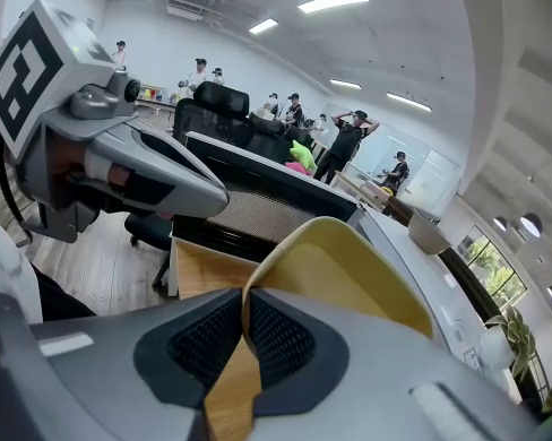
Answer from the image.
**In the actual world, the spot at <246, 292> is how far from the spot at <250, 139>? Give it in millimetres.**
1071 mm.

**For my depth test, please say which of the spot at <250, 139> and the spot at <279, 316> is the farther object.**
The spot at <250, 139>.

**What is the depth value of the spot at <303, 84>? Give it in millimetres.**
4508 mm.

